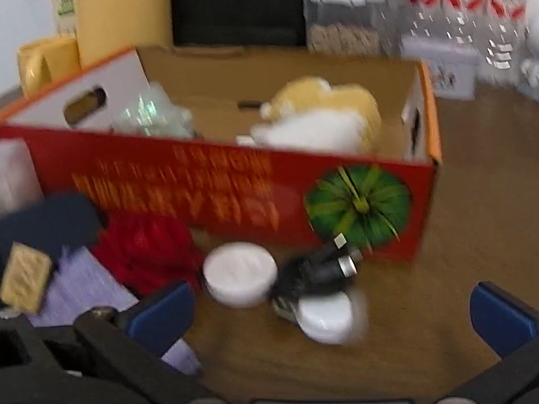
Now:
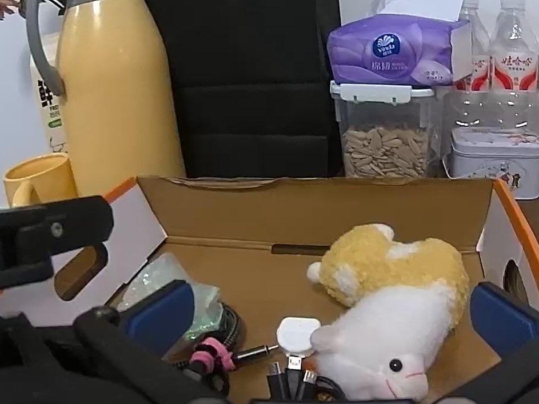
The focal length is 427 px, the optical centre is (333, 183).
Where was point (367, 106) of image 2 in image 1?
[330, 7]
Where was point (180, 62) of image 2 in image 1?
out of view
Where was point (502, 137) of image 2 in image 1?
[444, 45]
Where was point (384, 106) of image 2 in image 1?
[344, 8]
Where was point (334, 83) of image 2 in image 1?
out of view
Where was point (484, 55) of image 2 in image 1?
out of view
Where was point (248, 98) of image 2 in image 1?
out of view
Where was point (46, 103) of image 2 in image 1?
out of view
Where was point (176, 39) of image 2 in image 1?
out of view
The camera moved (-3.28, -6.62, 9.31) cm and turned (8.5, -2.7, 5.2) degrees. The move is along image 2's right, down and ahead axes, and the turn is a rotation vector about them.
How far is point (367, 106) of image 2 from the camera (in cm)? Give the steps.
Match in image 1: (330, 7)
Lens distortion: too large to triangulate
Depth by eye ≈ 45.0 cm
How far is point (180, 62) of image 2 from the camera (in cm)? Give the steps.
Match in image 1: out of view, so can't triangulate
Depth by eye ≈ 51.3 cm
